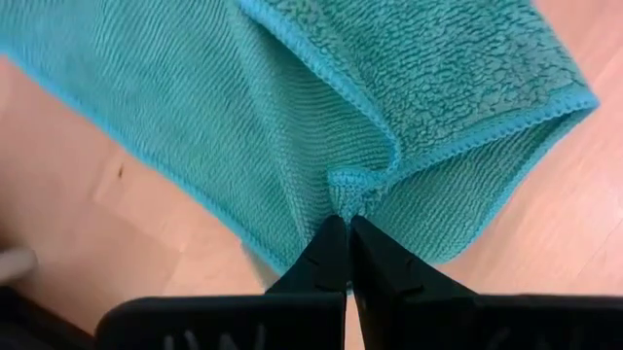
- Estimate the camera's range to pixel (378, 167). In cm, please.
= 11.2
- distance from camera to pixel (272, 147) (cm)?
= 11.4
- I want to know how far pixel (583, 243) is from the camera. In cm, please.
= 12.0
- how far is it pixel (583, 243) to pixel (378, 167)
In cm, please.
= 8.7
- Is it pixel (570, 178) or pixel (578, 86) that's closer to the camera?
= pixel (578, 86)
